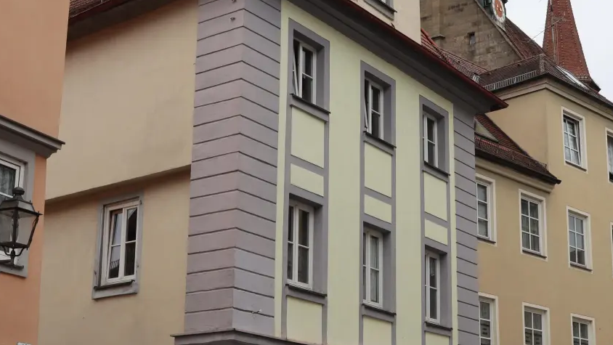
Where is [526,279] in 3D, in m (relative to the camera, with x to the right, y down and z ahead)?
(5.15, 2.50, 25.02)

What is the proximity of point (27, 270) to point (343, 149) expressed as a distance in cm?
655

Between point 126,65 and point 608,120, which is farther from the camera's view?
point 608,120

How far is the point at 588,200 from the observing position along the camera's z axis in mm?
27740

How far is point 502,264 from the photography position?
24423mm

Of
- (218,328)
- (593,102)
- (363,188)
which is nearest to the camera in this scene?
(218,328)

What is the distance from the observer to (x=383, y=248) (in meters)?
18.2

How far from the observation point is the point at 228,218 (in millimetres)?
15301

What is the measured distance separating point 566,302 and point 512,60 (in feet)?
27.7

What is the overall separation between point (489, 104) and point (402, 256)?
4.81 meters

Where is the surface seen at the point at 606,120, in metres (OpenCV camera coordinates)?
(8.14, -1.42, 29.09)

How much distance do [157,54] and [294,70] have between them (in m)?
2.20

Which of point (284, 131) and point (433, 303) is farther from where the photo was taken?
point (433, 303)

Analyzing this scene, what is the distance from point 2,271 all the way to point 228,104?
4928 mm

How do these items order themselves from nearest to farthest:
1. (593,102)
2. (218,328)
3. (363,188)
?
(218,328)
(363,188)
(593,102)

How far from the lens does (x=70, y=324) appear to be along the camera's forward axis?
17194mm

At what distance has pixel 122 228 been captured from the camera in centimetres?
1725

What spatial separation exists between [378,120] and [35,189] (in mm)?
7492

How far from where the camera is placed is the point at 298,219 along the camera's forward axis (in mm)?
16581

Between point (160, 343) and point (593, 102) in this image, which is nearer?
point (160, 343)

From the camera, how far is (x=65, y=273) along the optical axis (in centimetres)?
1758

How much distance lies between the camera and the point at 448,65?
20106mm

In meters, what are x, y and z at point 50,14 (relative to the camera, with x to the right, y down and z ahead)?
(-3.11, -1.92, 13.39)
